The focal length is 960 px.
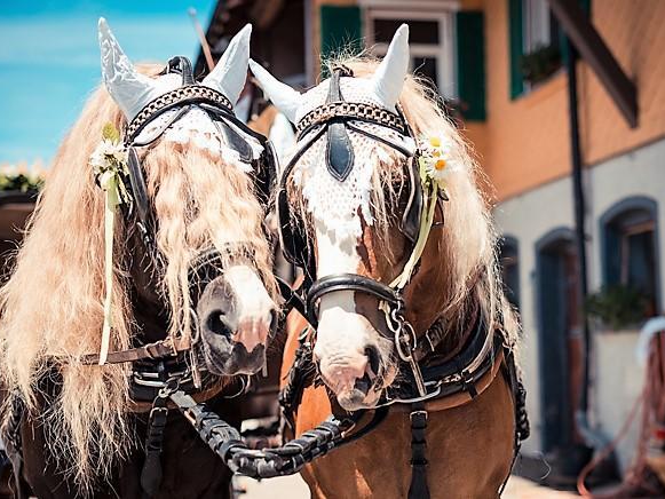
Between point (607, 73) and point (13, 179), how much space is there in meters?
5.15

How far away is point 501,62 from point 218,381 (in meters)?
8.46

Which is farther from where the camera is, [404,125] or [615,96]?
[615,96]

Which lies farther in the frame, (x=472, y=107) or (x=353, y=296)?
(x=472, y=107)

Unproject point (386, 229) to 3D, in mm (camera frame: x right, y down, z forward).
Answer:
(143, -53, 2531)

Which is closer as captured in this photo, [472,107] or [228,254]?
[228,254]

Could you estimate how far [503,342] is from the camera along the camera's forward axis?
313 cm

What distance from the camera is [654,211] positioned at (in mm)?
7556

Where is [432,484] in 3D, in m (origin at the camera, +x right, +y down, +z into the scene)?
(0.29, 0.69, 2.82)

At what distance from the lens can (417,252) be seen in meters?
2.60

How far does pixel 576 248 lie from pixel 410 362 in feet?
21.6

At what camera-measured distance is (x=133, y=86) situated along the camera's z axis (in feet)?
9.19

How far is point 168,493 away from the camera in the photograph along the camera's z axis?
9.97ft

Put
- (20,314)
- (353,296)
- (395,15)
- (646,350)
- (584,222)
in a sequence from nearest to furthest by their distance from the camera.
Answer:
(353,296), (20,314), (646,350), (584,222), (395,15)

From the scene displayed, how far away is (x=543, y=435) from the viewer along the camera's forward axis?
31.6 ft

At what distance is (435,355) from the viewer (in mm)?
2916

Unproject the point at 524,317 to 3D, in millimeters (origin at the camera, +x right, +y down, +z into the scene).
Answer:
(2043, 724, 10127)

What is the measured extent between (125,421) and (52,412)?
23 cm

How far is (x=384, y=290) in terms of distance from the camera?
8.05ft

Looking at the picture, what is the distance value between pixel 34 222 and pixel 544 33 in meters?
8.00

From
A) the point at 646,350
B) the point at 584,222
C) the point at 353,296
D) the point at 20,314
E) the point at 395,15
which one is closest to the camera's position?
the point at 353,296

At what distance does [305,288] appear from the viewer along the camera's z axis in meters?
2.83

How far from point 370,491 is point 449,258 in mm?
727
